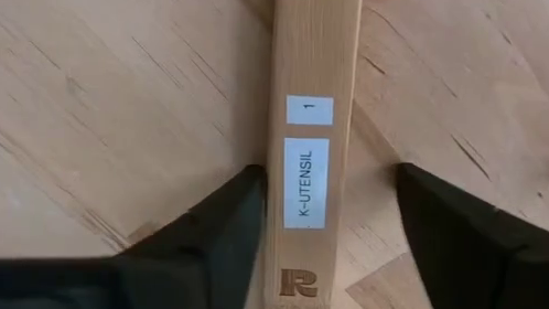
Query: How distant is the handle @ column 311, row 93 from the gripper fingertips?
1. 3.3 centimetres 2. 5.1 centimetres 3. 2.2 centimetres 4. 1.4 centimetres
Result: 1.
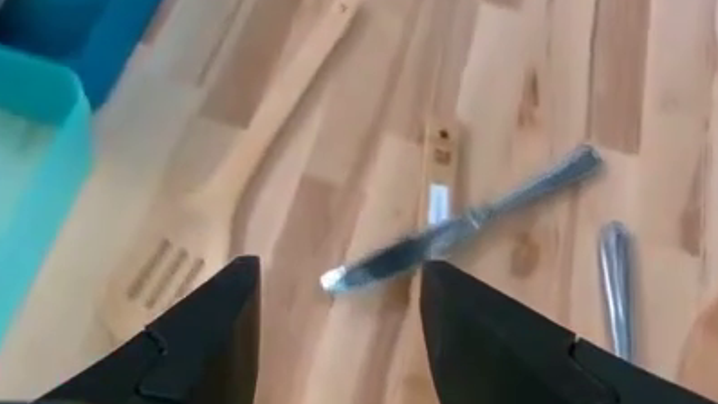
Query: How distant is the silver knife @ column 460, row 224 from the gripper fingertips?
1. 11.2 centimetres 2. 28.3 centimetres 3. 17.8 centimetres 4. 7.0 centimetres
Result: 2.
